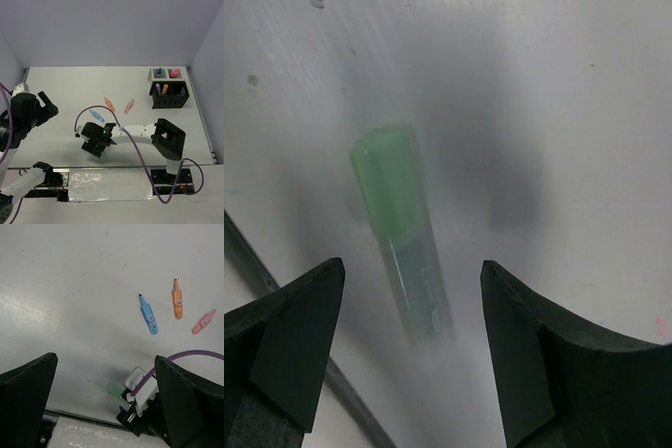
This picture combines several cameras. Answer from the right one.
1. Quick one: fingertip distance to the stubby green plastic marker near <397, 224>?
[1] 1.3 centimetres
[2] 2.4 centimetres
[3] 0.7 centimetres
[2]
